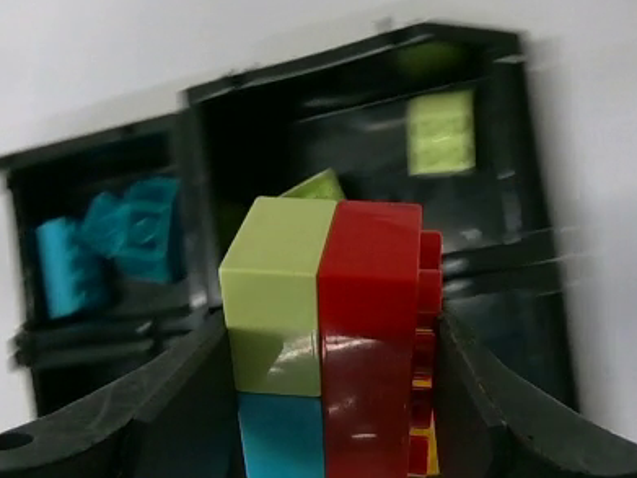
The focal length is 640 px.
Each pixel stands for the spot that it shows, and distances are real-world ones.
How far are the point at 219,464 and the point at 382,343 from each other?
39mm

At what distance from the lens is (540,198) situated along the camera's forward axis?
12.56 inches

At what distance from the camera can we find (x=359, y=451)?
0.14 m

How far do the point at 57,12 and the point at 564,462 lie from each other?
0.51m

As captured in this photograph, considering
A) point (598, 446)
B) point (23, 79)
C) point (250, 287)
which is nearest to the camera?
point (598, 446)

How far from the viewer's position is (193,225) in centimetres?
34.9

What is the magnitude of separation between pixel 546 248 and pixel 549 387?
0.228ft

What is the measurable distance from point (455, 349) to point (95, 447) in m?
0.07

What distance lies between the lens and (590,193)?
13.51 inches

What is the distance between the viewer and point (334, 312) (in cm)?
12.5

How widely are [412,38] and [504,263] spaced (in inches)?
4.56

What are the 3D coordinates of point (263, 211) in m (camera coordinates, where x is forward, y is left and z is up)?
(0.144, 0.012, 0.006)

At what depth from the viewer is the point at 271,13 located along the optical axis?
418 millimetres

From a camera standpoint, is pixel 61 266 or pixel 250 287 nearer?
pixel 250 287

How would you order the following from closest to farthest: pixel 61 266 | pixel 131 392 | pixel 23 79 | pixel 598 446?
pixel 598 446 < pixel 131 392 < pixel 61 266 < pixel 23 79

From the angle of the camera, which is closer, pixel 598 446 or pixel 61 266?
pixel 598 446

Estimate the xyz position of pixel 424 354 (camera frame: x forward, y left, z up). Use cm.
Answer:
(13.0, -2.2, -2.4)

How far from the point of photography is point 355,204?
5.70 inches

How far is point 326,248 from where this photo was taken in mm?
129

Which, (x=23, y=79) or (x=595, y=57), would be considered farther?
(x=23, y=79)

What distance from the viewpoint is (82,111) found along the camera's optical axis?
0.48m

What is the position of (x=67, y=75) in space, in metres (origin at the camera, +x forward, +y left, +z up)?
(0.482, 0.184, 0.120)

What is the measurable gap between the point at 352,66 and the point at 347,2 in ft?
0.31
